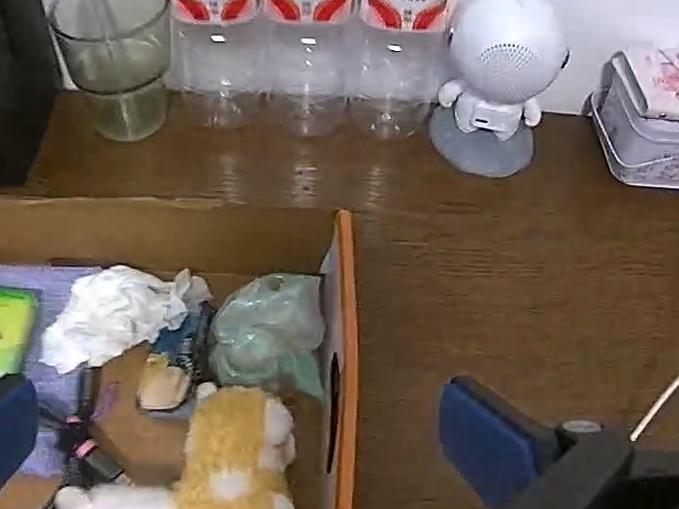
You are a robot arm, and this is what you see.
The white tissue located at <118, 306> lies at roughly 0.406 m from the camera.
